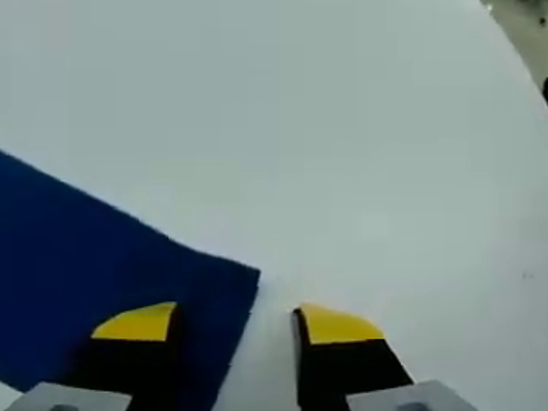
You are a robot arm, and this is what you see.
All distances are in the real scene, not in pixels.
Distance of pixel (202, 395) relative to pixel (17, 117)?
171 millimetres
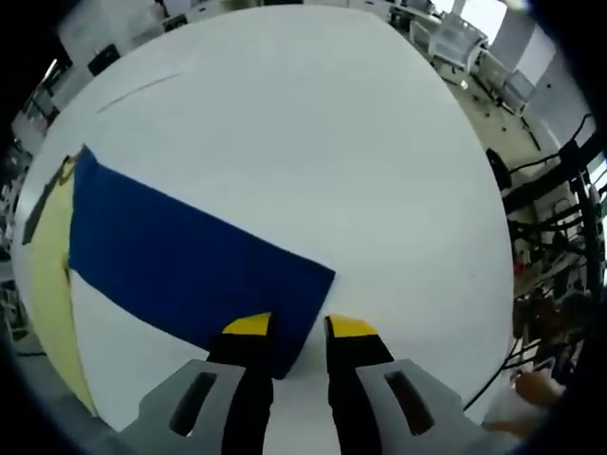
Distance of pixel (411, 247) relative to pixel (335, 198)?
67 millimetres
